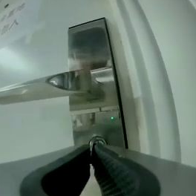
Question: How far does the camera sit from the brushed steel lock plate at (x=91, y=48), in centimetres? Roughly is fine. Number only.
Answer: 16

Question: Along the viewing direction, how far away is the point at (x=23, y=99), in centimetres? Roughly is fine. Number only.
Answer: 11

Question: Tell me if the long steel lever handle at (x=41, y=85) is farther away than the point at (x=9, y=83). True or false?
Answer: False.

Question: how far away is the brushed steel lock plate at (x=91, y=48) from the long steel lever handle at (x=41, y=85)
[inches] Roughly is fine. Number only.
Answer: 4

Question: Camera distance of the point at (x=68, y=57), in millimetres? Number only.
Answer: 170

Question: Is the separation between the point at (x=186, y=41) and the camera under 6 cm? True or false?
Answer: False.

